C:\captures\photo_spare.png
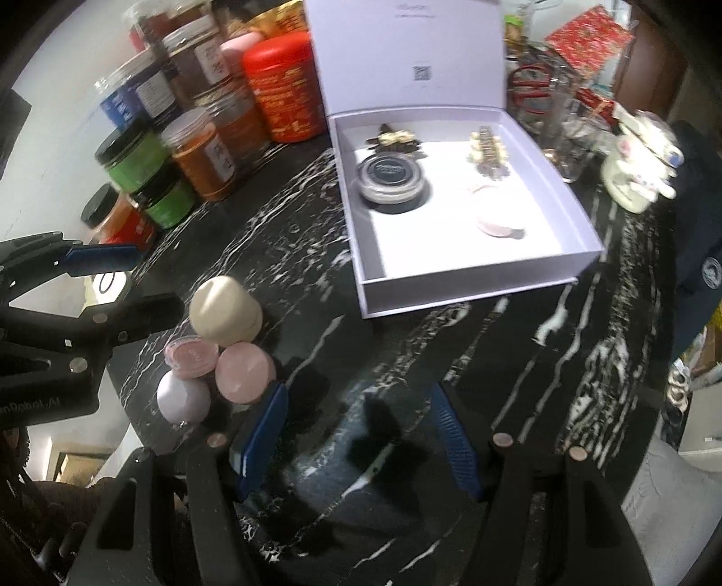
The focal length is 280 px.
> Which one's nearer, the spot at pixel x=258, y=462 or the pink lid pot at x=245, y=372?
the spot at pixel x=258, y=462
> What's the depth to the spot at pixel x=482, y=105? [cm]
24.9 centimetres
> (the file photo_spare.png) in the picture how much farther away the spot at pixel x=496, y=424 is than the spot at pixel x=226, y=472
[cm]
12.6 centimetres
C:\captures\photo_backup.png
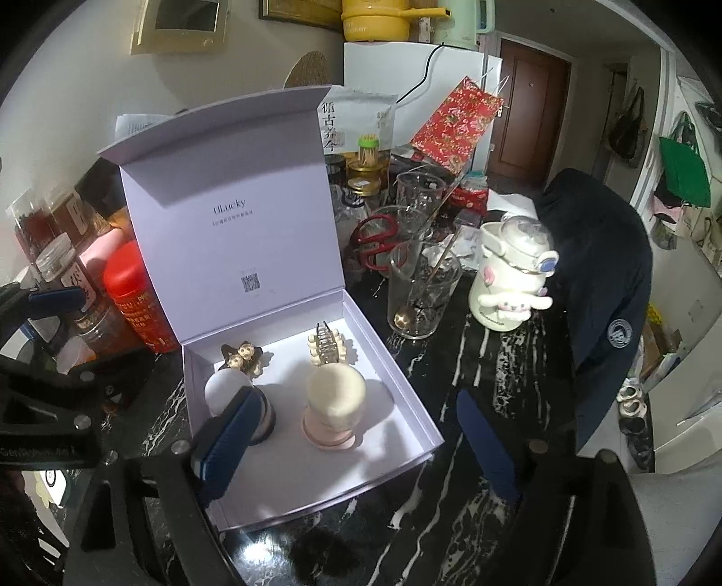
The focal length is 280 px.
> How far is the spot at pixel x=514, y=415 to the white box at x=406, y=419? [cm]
14.5 centimetres
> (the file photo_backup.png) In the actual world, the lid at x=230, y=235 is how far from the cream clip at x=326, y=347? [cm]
16.8 centimetres
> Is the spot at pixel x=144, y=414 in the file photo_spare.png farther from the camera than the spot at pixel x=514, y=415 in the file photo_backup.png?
no
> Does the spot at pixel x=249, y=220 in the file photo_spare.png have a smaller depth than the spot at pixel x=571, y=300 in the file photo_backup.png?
yes
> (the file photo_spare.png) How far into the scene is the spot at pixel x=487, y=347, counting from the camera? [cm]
21.4 centimetres
